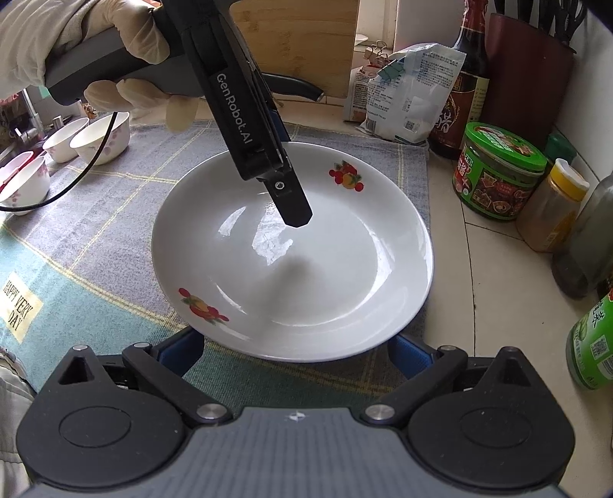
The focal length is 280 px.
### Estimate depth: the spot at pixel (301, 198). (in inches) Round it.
About 6 inches.

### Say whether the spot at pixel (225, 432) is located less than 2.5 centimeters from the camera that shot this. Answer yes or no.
No.

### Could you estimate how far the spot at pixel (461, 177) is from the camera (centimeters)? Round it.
About 27 centimeters.

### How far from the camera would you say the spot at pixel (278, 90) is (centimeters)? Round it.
About 35 centimeters.

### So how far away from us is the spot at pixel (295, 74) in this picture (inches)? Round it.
About 13 inches.

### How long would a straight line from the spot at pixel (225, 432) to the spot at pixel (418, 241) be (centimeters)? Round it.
About 15 centimeters.

